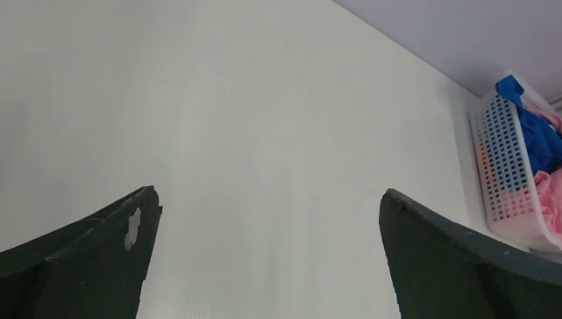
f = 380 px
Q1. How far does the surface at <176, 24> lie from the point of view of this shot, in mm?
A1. 450 mm

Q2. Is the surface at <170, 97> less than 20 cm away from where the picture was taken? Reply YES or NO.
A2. NO

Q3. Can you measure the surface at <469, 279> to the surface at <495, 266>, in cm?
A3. 0.9 cm

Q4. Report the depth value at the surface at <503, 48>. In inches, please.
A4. 29.9 in

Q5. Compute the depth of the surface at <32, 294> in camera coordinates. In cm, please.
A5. 7.0 cm

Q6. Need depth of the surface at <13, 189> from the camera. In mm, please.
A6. 300 mm

